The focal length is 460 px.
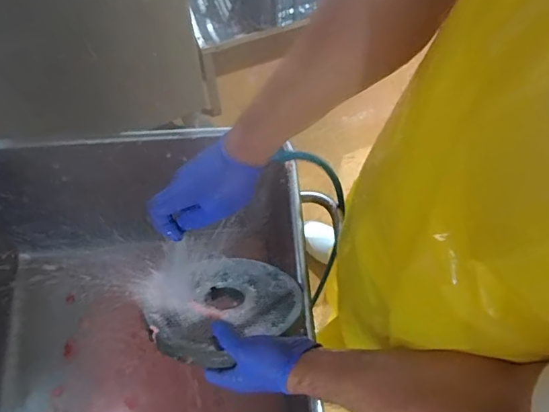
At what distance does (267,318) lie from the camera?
1.922 ft

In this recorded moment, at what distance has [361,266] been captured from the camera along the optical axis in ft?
1.62

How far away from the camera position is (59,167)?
0.83m

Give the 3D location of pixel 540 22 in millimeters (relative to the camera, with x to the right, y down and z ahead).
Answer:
(124, -85, 213)

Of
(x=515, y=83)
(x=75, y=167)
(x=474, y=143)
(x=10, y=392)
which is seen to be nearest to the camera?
(x=515, y=83)

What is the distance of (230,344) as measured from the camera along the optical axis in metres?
0.53

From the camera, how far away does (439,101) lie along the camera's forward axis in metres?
0.28

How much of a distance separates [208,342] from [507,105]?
1.396ft

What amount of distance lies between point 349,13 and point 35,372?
1058mm

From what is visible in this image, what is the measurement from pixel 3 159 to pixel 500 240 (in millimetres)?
789

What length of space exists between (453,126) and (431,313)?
156 millimetres

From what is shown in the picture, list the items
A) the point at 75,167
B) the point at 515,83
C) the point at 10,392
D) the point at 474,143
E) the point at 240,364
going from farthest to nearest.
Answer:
the point at 10,392
the point at 75,167
the point at 240,364
the point at 474,143
the point at 515,83

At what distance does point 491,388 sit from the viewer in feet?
1.15

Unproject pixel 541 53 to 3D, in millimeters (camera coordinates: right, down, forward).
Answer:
(123, -70, 211)

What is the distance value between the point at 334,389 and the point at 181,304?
0.25 metres

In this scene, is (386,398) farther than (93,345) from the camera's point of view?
No

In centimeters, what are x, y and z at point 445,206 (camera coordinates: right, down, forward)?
(10.2, 0.0, 27.2)

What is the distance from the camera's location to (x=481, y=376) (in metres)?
0.36

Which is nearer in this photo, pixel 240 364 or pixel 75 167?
pixel 240 364

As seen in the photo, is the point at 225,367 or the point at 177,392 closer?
the point at 225,367

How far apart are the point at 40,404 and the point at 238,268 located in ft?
2.21

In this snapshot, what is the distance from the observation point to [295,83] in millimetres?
412

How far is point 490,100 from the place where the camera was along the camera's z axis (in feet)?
0.79
